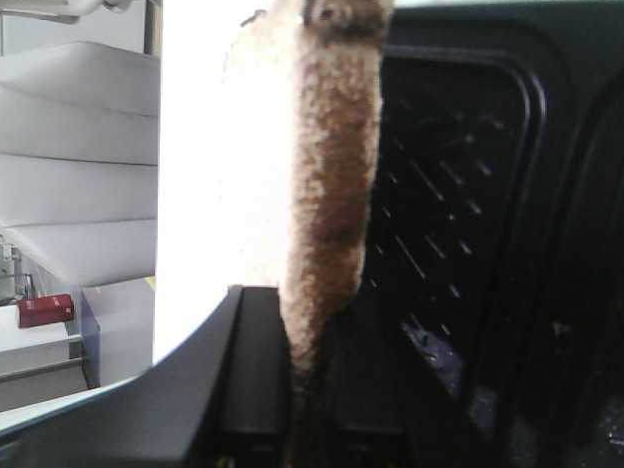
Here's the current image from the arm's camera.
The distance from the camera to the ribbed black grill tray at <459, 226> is 0.14 meters.
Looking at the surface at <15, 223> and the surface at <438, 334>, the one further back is the surface at <15, 223>.
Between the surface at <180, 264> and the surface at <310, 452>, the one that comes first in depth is the surface at <310, 452>.
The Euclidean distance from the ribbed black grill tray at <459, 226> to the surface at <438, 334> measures 0.04 meters.
